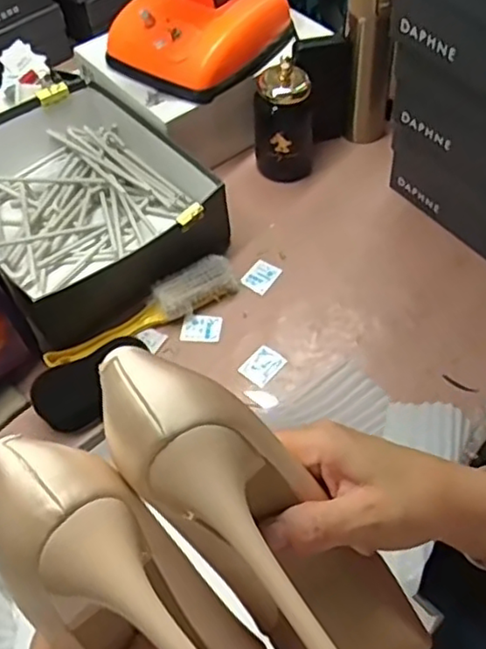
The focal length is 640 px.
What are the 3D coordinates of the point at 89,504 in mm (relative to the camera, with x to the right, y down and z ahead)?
(-61, 72, 263)

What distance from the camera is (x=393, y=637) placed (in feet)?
1.067

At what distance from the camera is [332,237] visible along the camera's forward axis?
81.1 cm

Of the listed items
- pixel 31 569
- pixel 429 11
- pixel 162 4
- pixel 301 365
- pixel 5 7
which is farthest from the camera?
pixel 5 7

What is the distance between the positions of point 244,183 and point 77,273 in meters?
0.249

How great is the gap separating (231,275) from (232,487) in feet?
1.645

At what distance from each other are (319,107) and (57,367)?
48.1 centimetres

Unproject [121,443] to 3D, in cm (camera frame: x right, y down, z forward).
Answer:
(-5.2, 5.1, 28.1)

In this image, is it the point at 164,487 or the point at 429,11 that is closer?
the point at 164,487

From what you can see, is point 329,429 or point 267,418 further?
point 267,418

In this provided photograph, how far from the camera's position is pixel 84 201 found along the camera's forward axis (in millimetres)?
844

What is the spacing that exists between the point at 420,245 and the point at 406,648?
568mm

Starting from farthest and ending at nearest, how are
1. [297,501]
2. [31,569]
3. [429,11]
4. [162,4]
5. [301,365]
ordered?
1. [162,4]
2. [301,365]
3. [429,11]
4. [297,501]
5. [31,569]

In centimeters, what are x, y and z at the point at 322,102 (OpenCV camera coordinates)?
(10.7, -30.0, 85.3)

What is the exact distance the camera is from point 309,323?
0.746 m

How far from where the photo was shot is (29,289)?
0.769 meters

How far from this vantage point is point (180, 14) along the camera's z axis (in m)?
0.791

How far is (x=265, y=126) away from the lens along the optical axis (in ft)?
2.689

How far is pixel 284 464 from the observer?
316mm

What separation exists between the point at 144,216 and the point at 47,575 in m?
0.623

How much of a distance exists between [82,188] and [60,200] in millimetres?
33

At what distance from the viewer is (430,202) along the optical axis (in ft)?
2.609
